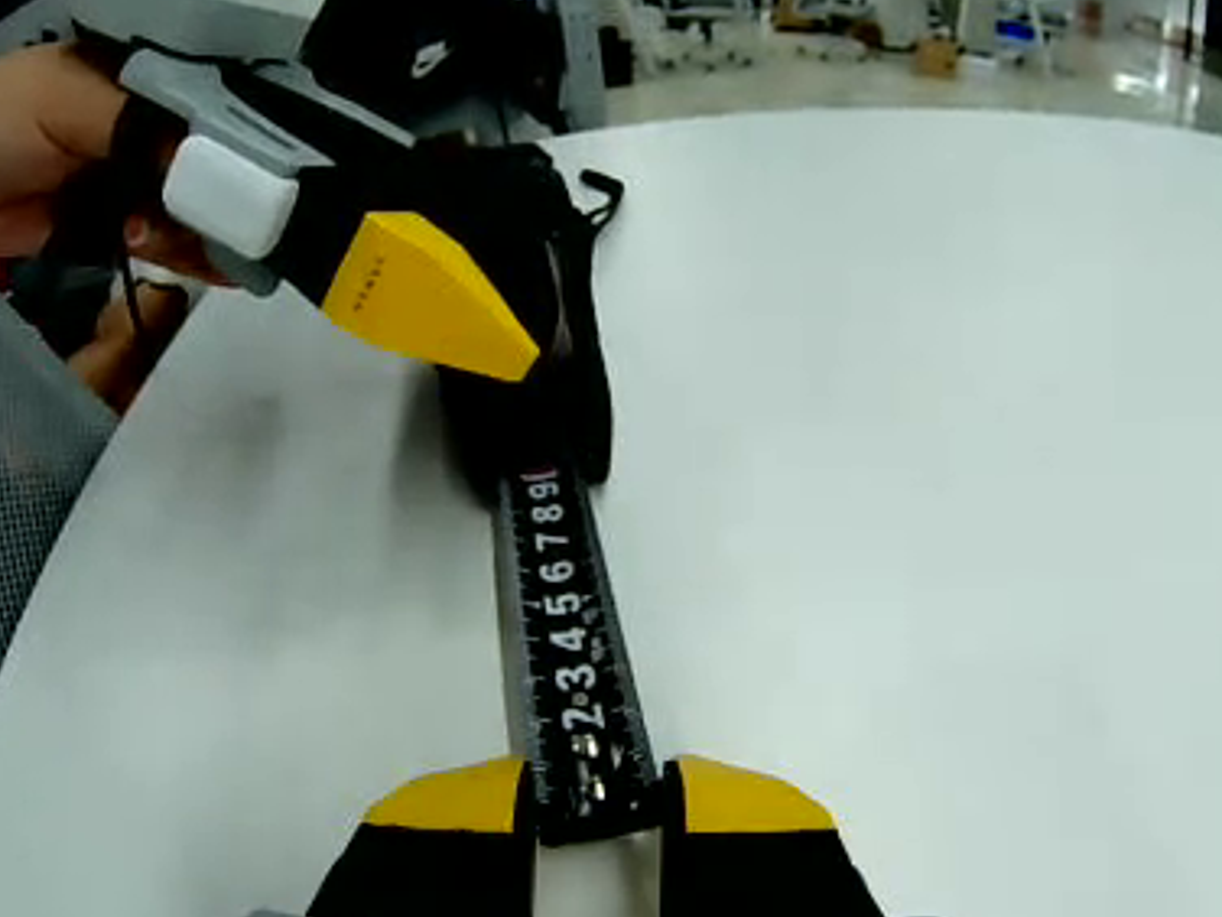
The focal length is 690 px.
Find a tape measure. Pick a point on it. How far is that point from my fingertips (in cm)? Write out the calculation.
Where the fingertips would meet: at (623, 727), depth ≈ 12.5 cm
Tape measure: at (580, 730), depth ≈ 11.6 cm
Forward = object depth - fingertip depth = 11.6 - 12.5 = -0.9 cm
Right of the fingertips ≈ -0.8 cm
Down from the fingertips ≈ -0.4 cm
Total distance = √(forward² + right² + down²) = √((-0.9)² + (-0.8)² + (-0.4)²) = 1.3 cm
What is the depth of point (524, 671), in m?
0.138
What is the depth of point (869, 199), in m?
0.361
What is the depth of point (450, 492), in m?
0.217
